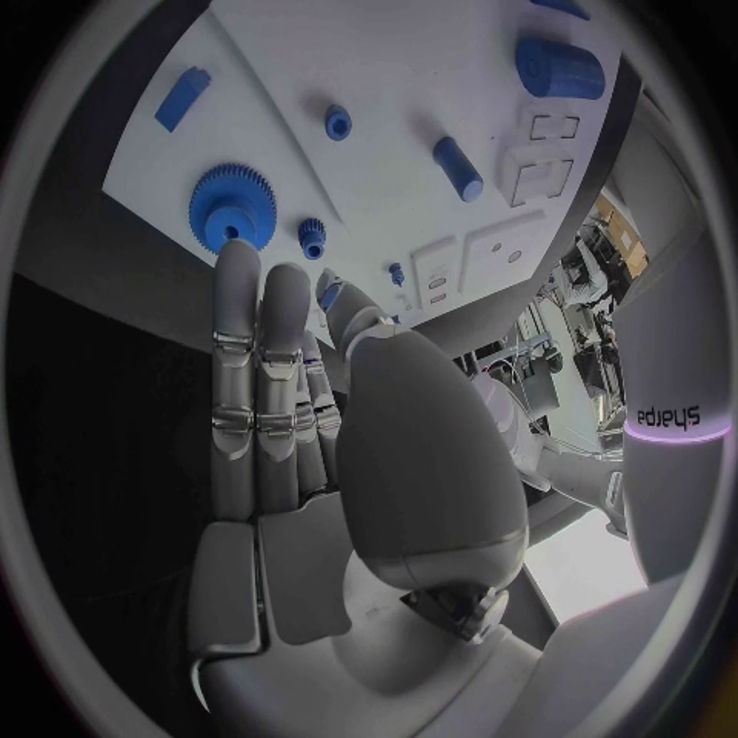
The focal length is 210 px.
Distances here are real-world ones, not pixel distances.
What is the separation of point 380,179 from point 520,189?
0.410 feet

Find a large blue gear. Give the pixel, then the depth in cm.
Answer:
(232, 202), 9.4 cm

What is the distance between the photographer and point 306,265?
0.18m

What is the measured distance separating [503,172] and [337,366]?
39.1cm

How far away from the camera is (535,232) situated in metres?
0.19

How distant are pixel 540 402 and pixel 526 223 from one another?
1.60m

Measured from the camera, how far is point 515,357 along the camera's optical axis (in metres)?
1.28

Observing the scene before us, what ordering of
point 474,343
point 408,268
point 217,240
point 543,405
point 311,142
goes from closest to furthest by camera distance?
1. point 311,142
2. point 217,240
3. point 408,268
4. point 474,343
5. point 543,405

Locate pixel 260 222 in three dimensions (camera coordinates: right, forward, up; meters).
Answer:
(-0.070, 0.116, 0.079)

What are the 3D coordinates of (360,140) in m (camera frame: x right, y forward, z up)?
(-0.002, 0.090, 0.103)

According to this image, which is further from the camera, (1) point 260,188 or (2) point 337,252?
(2) point 337,252

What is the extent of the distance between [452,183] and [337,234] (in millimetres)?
98

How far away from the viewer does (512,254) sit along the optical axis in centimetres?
21.9

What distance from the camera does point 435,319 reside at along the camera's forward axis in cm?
36.8

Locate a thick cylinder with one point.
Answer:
[558, 65]

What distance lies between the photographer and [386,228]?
166mm

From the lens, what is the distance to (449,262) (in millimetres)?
216

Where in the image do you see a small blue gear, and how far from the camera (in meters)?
(314, 234), 0.138 meters

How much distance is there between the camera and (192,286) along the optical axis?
152 mm

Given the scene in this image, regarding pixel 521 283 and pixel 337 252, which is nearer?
pixel 337 252
